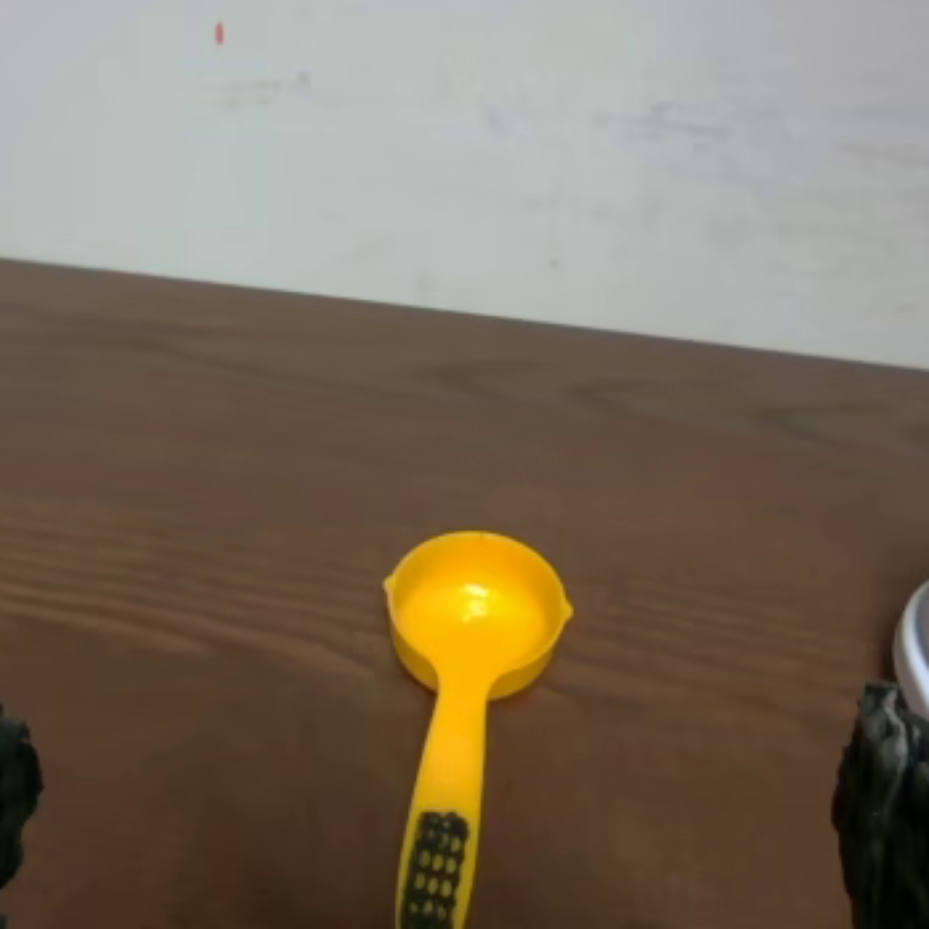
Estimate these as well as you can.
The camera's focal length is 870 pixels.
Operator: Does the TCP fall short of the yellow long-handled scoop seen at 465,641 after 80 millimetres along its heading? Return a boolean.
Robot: true
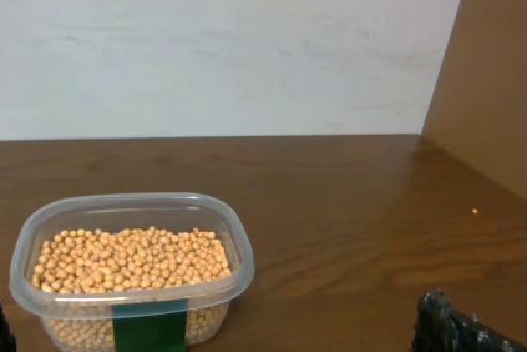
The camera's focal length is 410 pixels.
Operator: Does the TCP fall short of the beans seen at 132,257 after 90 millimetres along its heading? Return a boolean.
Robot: true
